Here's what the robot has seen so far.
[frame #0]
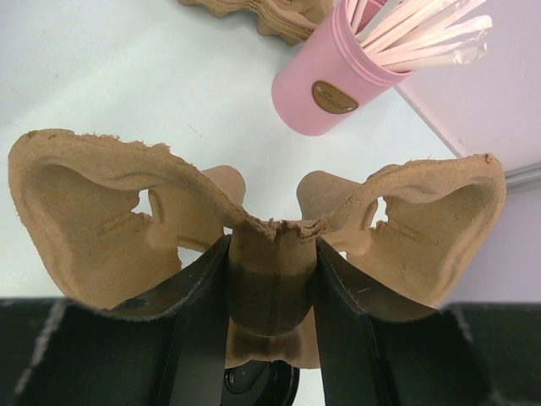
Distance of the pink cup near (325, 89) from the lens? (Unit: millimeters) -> 360
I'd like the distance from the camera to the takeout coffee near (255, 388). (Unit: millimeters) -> 283
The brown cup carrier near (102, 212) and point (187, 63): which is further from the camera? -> point (187, 63)
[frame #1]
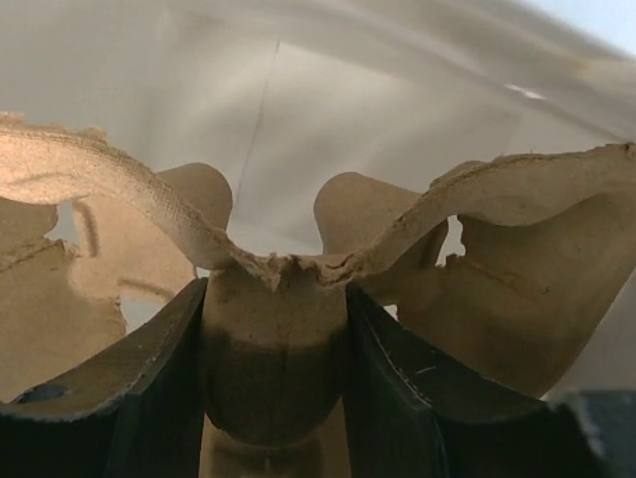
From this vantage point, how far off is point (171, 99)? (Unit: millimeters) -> 305
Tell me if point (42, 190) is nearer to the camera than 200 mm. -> Yes
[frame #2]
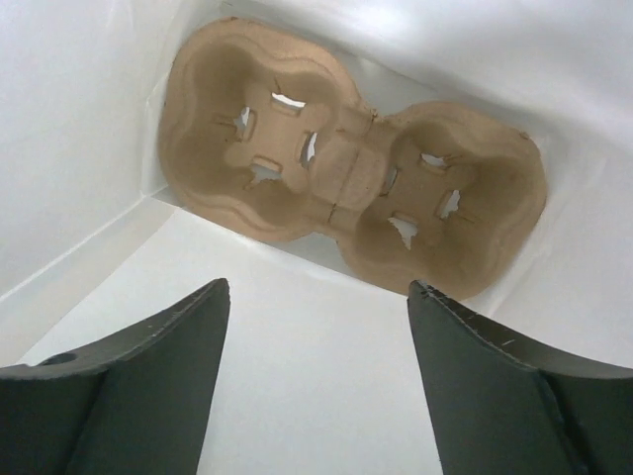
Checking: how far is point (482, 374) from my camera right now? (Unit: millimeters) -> 81
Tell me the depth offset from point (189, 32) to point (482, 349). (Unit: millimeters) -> -150
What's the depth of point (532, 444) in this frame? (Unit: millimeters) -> 65
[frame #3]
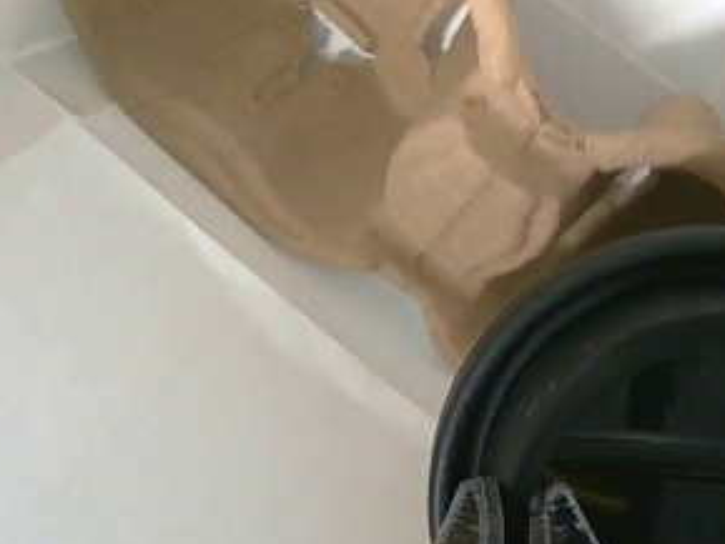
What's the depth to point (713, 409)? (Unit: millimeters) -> 145
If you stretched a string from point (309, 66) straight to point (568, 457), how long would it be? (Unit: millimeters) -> 145
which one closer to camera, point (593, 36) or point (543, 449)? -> point (543, 449)
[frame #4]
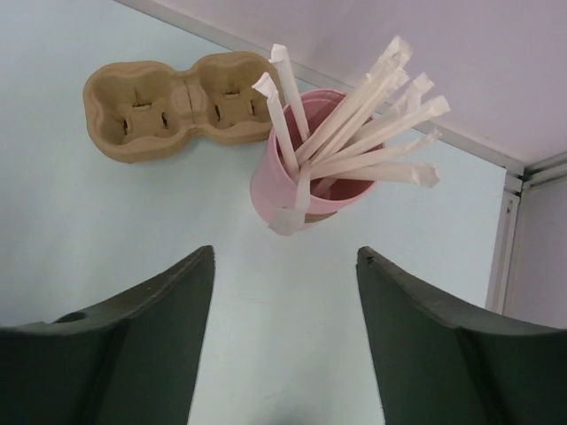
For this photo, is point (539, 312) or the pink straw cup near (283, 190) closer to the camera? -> pink straw cup near (283, 190)
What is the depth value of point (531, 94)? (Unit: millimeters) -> 429
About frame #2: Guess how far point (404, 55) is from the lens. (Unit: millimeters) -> 222
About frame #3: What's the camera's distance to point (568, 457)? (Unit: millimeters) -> 149
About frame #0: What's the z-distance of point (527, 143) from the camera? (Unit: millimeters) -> 533
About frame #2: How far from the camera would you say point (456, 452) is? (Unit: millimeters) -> 97
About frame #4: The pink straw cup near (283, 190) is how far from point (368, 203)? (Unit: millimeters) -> 188
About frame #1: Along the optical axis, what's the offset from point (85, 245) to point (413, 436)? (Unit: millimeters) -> -90
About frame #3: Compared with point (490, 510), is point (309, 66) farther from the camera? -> Yes
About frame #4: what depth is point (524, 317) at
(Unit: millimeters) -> 493
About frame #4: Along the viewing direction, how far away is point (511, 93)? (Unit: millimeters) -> 436
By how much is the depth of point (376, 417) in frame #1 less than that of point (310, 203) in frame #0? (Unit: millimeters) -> 47
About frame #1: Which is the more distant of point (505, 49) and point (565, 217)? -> point (505, 49)
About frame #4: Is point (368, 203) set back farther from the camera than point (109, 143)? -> Yes
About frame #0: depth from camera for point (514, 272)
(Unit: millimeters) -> 466
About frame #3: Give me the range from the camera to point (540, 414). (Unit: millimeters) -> 143
